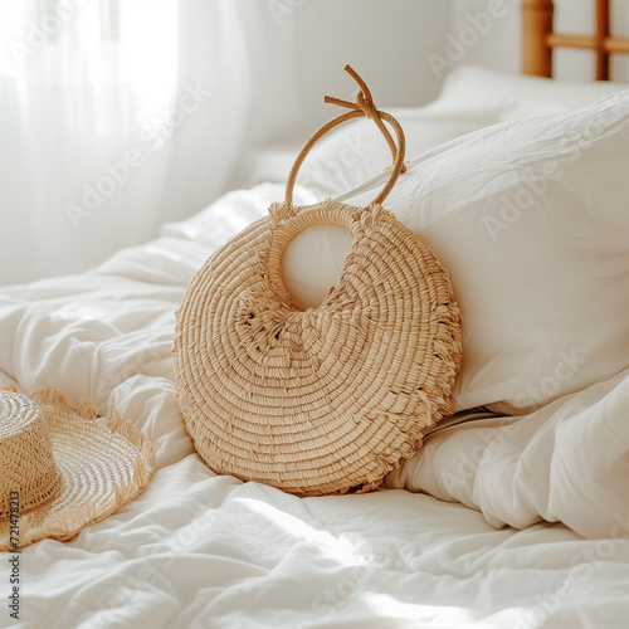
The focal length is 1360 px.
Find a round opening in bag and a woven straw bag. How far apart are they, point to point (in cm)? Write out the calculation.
Round opening in bag: at (315, 263), depth ≈ 185.3 cm
Woven straw bag: at (321, 354), depth ≈ 175.1 cm
Gap in the image plane ≈ 12.0 cm
Depth gap = 185.3 - 175.1 = 10.2 cm
Distance = √(gap in the image plane² + depth gap²) = √(12.0² + 10.2²) = 15.7 cm
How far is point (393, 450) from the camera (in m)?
1.730
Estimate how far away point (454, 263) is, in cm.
176.0
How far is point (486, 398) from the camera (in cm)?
174.5
